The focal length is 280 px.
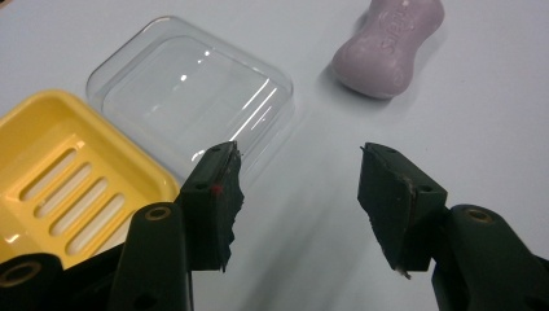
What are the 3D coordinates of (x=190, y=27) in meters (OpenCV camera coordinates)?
(-0.071, -0.108, 0.236)

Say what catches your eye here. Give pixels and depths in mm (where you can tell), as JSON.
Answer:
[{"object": "yellow slotted soap dish", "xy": [61, 185], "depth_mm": 177}, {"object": "clear plastic lid", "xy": [192, 99]}]

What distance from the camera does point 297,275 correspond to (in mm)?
151

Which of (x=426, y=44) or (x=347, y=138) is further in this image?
(x=426, y=44)

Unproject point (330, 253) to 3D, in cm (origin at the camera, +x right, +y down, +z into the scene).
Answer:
(3.1, 5.4, 15.4)

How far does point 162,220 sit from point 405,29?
18.1 cm

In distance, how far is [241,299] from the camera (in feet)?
0.489

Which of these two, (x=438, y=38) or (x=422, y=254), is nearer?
(x=422, y=254)

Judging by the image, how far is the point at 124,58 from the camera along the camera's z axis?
227 millimetres

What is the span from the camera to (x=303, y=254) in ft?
0.510

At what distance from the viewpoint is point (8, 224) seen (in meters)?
0.167

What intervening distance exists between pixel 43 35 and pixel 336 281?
31.1 centimetres

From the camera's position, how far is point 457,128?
0.177 metres

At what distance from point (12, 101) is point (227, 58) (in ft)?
0.566

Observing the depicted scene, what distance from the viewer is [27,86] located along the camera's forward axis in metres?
0.225

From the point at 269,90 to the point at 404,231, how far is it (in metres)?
0.149

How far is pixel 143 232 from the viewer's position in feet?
0.209

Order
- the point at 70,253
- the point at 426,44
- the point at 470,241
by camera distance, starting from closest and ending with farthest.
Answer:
the point at 470,241 < the point at 70,253 < the point at 426,44
